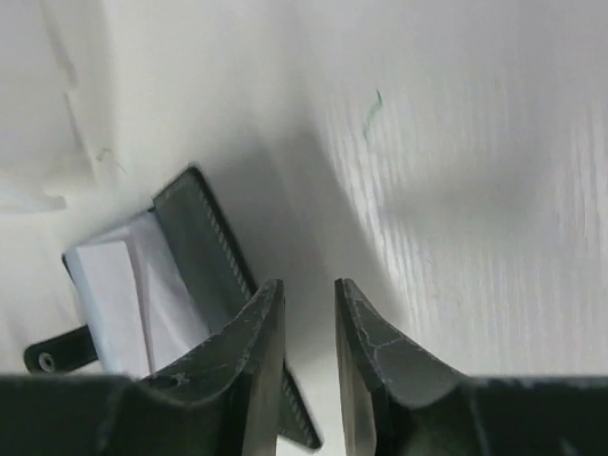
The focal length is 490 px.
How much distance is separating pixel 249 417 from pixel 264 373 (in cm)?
1.8

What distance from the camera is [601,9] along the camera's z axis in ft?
0.46

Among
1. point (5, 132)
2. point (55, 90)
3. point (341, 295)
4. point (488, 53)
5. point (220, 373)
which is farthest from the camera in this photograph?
point (55, 90)

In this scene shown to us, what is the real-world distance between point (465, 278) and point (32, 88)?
20.0cm

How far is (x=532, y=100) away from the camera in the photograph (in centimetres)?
15.4

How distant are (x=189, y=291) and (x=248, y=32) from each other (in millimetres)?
113

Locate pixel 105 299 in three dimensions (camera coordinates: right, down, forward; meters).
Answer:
(-0.095, 0.034, 0.236)

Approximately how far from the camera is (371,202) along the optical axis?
0.19 metres

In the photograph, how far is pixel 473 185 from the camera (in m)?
0.17

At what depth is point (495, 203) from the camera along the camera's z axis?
0.17 m

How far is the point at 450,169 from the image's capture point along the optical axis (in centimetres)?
17.0

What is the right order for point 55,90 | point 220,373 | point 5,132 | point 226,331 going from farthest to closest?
point 55,90
point 5,132
point 226,331
point 220,373

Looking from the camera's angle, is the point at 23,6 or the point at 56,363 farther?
the point at 56,363

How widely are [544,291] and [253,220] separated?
11.6cm

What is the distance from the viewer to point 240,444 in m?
0.07

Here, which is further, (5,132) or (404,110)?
(5,132)

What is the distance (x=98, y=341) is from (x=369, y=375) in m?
0.20

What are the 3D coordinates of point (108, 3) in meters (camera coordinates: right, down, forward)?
(-0.083, -0.096, 0.212)

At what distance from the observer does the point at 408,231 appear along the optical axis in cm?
18.3

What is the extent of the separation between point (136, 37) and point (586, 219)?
0.618ft

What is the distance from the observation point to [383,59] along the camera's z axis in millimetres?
170

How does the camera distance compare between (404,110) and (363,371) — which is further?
(404,110)

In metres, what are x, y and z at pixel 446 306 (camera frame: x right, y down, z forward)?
(0.054, 0.029, 0.184)
